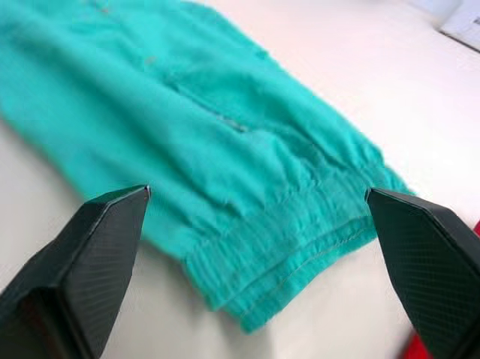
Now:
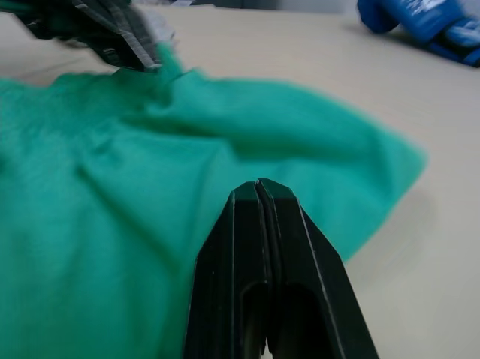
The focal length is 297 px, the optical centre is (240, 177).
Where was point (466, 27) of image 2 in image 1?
out of view
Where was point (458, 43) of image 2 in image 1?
out of view
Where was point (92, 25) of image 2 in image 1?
out of view
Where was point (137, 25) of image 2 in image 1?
out of view
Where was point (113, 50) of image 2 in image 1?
out of view
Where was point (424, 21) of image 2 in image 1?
out of view
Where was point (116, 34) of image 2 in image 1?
out of view
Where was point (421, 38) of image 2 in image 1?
out of view
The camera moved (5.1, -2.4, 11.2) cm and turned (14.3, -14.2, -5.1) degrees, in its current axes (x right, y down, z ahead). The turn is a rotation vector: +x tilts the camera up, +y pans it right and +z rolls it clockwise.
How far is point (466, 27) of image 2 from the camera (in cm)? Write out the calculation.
In image 1: out of view, so can't triangulate
Estimated depth ≈ 48.9 cm
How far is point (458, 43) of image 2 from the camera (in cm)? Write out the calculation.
In image 1: out of view, so can't triangulate
Estimated depth ≈ 48.2 cm
